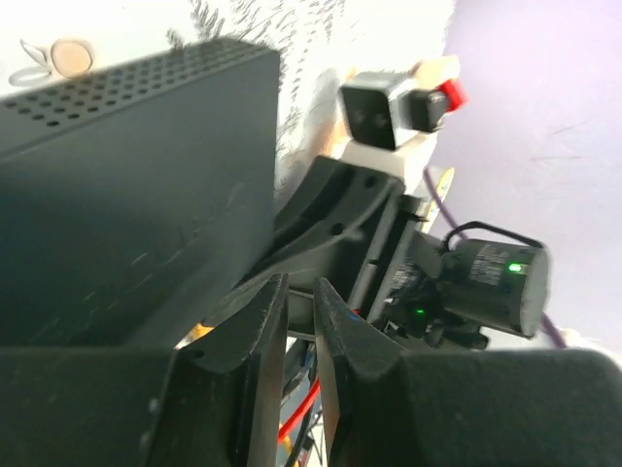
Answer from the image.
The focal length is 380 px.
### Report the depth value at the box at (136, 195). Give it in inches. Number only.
4.1

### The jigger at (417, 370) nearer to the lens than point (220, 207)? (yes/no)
can't see any jigger

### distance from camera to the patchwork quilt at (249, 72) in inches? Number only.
no patchwork quilt in view

